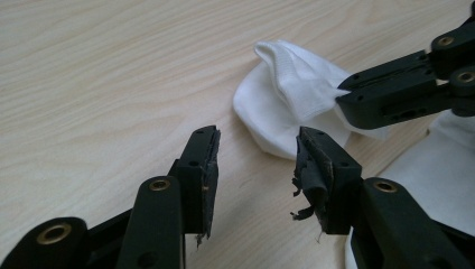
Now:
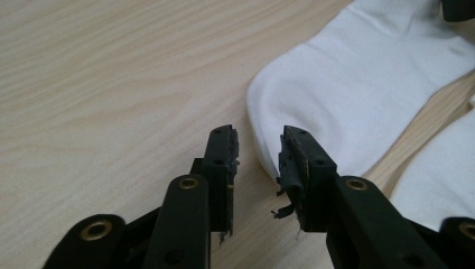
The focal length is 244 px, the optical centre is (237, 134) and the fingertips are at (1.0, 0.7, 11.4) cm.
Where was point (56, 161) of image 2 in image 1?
[60, 175]
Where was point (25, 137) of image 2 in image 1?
[33, 152]
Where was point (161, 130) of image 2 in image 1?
[156, 148]
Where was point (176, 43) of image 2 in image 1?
[172, 70]
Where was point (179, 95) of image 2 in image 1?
[174, 117]
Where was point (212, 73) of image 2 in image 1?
[203, 98]
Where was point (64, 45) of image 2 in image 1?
[72, 70]
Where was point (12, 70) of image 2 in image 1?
[25, 91]
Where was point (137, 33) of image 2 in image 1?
[137, 61]
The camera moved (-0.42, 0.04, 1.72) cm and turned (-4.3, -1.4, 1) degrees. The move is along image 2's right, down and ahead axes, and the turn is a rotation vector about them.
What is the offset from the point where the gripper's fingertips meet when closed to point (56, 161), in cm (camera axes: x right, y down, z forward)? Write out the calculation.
Match in image 1: (60, 175)
Lens distortion: small
Without the rotation = (60, 175) rotated by (4.3, 1.4, -1) degrees = (71, 159)
Disparity in x = 71 − 56 = 15 px
Pixels from centre = 71 − 237 = -166 px
Depth = (focal length × move right − pixels from centre × move ahead) / disparity = (244 × (-0.42) − (-166) × 1.72) / 15 = (-102.48 − (-285.52)) / 15 = 183.04 / 15 = 12.2 cm
Right of the camera = (x − centre x) × depth / focal length = (56 − 237) × 12.2 / 244 = -9.0 cm
Down from the camera = (y − centre y) × depth / focal length = (161 − 134) × 12.2 / 244 = 1.3 cm
Offset = (right, down, depth) − fingertips = (-9.0, 1.3, 12.2) − (1.0, 0.7, 11.4) = (-10.0, 0.6, 0.8) cm
Is that point where the fingertips would close? no
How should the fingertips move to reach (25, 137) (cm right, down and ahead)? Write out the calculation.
Match in image 1: (33, 152)
Lens distortion: small
Without the rotation = (33, 152) rotated by (4.3, 1.4, -1) degrees = (44, 137)
Disparity in x = 44 − 25 = 19 px
Pixels from centre = 44 − 237 = -193 px
Depth = (focal length × move right − pixels from centre × move ahead) / disparity = (244 × (-0.42) − (-193) × 1.72) / 19 = (-102.48 − (-331.96)) / 19 = 229.48 / 19 = 12.1 cm
Right of the camera ≈ -10.7 cm
Down from the camera ≈ 0.1 cm
Offset = (right, down, depth) − fingertips = (-10.7, 0.1, 12.1) − (1.0, 0.7, 11.4) = (-11.7, -0.6, 0.7) cm
Is that point where the fingertips would close? no
